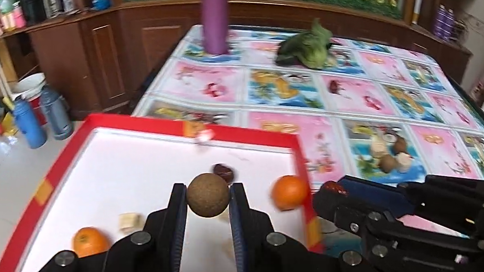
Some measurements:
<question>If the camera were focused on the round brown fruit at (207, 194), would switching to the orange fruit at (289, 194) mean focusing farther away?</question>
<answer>yes</answer>
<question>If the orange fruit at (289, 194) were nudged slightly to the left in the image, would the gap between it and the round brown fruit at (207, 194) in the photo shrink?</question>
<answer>yes</answer>
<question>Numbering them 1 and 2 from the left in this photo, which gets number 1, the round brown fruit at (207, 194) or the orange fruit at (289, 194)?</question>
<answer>the round brown fruit</answer>
